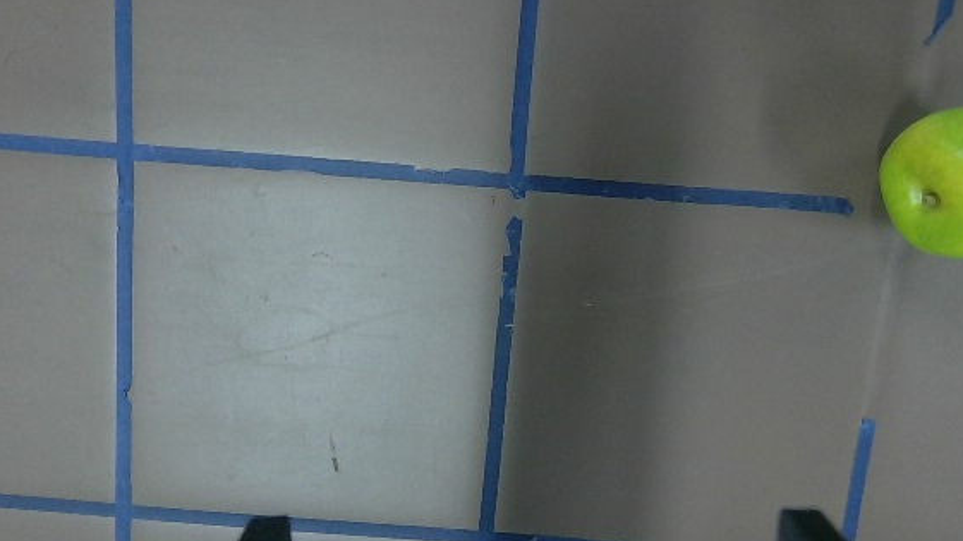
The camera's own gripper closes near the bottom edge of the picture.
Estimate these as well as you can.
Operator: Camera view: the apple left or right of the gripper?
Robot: right
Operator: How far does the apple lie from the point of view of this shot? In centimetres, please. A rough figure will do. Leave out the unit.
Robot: 42
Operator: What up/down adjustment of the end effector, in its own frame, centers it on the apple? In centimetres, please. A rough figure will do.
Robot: up 7
